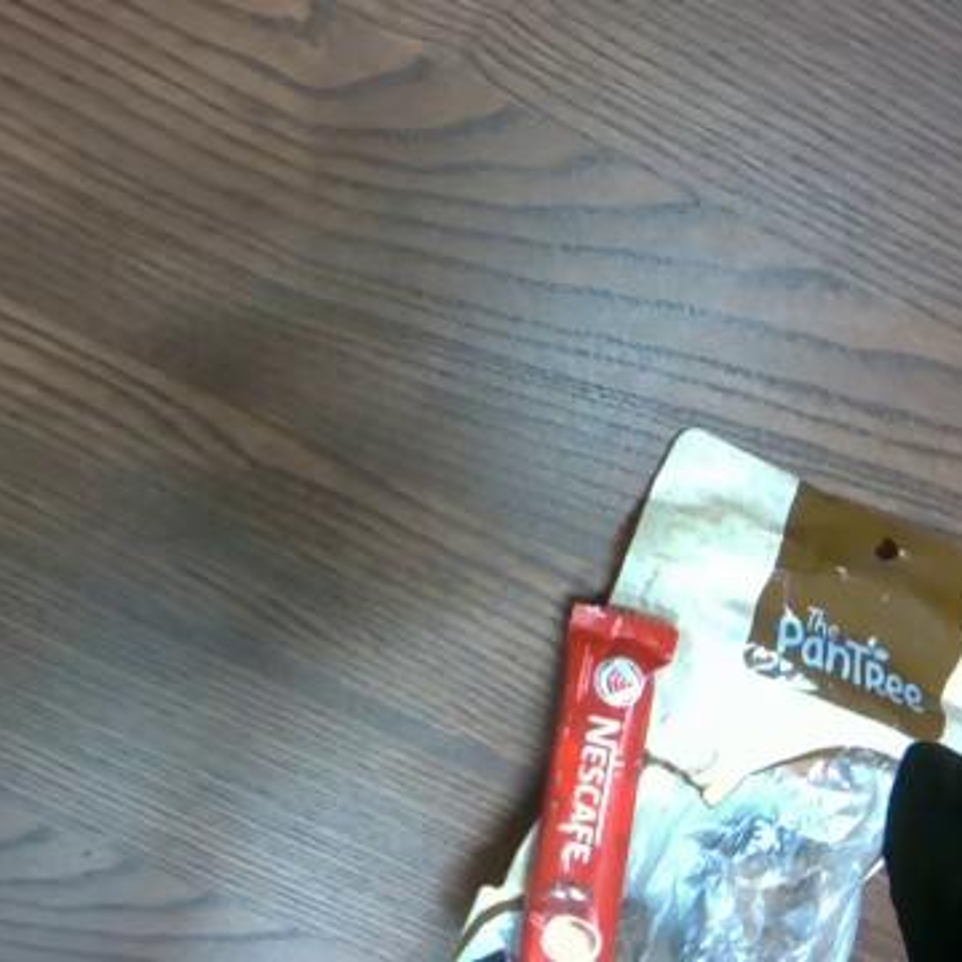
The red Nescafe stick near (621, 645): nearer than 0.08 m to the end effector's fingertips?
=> No
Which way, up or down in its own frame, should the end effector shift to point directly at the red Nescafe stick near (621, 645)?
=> Down
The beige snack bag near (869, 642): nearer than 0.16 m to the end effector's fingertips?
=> No
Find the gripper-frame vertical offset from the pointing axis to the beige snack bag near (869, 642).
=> Down 0.096 m
